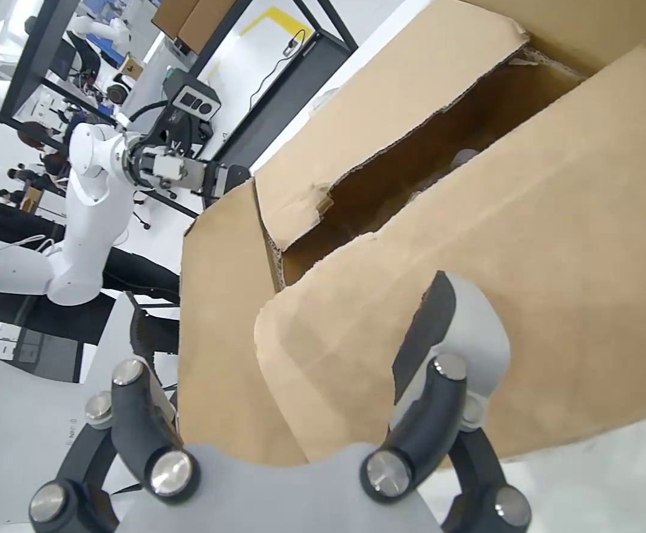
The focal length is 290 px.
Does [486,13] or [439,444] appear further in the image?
[486,13]

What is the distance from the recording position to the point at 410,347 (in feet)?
0.298

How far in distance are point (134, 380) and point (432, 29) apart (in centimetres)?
29.9

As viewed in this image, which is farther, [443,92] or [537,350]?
[443,92]

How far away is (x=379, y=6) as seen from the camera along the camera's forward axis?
141.0 cm

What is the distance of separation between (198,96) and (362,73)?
22.0 cm

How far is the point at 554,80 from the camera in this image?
0.580ft

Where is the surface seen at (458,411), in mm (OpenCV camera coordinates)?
(30, 33, 68)

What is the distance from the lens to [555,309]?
0.124 m

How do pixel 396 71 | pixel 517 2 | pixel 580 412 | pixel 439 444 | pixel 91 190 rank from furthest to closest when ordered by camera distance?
pixel 91 190, pixel 396 71, pixel 517 2, pixel 580 412, pixel 439 444

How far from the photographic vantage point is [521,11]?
0.177 metres

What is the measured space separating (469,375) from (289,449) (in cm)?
15.5

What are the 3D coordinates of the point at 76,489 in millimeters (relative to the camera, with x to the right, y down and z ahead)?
(-56, 51, 58)

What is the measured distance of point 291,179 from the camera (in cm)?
27.0

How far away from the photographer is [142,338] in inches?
3.48

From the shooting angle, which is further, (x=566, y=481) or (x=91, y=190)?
(x=91, y=190)

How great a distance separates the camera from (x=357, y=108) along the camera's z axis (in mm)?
248

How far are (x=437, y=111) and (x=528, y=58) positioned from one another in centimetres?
6.4

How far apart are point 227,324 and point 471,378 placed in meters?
0.216

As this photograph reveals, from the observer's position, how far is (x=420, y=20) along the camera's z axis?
236mm

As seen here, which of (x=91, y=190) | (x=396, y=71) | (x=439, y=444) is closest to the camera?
(x=439, y=444)

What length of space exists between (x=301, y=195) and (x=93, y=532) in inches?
9.15

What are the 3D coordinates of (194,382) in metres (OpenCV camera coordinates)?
(-0.114, 0.105, 0.248)
